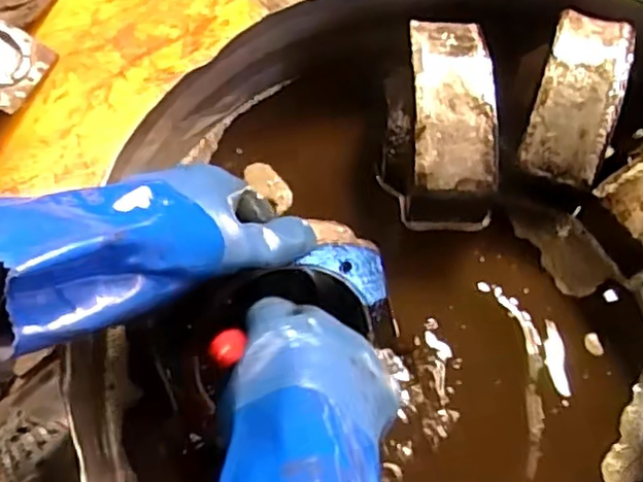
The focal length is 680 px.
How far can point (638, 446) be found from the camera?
18.45 inches

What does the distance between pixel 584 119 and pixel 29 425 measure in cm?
59.8

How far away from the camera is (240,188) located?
1.508 feet

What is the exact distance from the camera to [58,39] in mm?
1153

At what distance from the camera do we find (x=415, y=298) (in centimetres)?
52.2

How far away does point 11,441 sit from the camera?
666mm

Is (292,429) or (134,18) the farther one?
(134,18)

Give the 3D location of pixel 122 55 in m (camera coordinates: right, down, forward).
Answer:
(-0.334, -0.311, 1.138)

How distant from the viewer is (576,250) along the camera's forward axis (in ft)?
1.762

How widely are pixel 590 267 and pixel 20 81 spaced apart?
2.920ft

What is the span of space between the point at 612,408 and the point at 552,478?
7.0cm

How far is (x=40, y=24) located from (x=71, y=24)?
50 mm

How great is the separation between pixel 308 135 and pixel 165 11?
0.745 metres

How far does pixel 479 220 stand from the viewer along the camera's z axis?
54.6 cm

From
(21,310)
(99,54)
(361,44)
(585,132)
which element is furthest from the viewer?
(99,54)

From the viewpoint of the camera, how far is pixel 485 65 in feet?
1.802

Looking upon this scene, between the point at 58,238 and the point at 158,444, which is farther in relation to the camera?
the point at 158,444

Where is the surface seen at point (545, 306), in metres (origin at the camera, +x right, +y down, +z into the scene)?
(0.170, 0.049, 0.514)

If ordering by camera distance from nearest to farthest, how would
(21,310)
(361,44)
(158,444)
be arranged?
1. (21,310)
2. (158,444)
3. (361,44)

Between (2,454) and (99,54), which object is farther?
(99,54)

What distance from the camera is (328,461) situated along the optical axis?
0.301m

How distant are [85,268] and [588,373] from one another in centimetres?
36.0

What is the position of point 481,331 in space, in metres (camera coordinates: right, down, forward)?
(0.119, 0.067, 0.505)
